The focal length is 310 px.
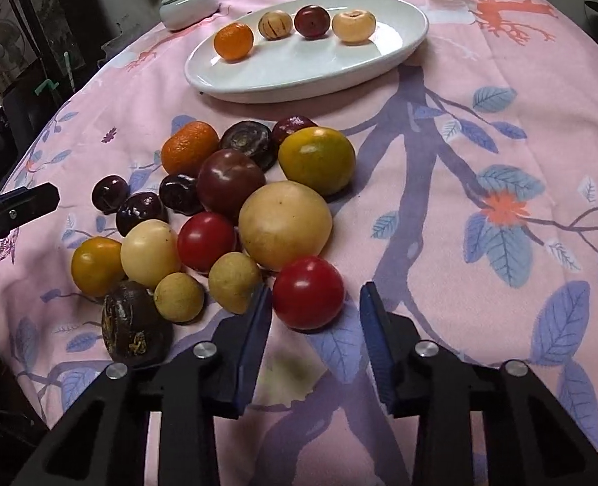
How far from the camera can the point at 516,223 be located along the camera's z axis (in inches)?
5.07

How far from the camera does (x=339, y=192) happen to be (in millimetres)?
173

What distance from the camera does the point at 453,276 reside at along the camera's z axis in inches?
5.07

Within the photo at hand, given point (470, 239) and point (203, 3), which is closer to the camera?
point (470, 239)

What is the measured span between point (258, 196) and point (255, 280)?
0.041 m

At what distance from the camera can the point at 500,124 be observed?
0.169 metres

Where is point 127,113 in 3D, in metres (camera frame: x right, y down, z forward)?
(-0.222, -0.158, 0.321)

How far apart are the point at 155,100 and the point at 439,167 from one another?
12.86 inches

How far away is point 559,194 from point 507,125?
0.068 metres

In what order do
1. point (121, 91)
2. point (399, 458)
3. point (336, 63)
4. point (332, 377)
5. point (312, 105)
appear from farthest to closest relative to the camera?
point (121, 91)
point (336, 63)
point (312, 105)
point (332, 377)
point (399, 458)

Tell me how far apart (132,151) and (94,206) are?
0.069 m

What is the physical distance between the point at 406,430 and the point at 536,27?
0.431 m

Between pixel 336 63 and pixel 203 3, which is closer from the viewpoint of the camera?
pixel 336 63

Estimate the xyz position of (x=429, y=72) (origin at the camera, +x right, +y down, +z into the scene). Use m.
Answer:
(0.110, -0.143, 0.214)

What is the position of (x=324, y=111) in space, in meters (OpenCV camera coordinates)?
(0.019, -0.100, 0.218)

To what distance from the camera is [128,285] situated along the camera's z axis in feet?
0.468

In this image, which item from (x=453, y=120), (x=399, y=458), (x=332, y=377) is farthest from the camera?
(x=453, y=120)

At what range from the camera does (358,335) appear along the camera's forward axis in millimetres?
130

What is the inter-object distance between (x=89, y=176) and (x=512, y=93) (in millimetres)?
404

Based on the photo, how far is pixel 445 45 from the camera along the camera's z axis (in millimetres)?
233

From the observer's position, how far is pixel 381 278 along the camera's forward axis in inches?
5.54

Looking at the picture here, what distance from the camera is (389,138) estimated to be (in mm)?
185

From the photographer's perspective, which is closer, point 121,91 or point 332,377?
point 332,377
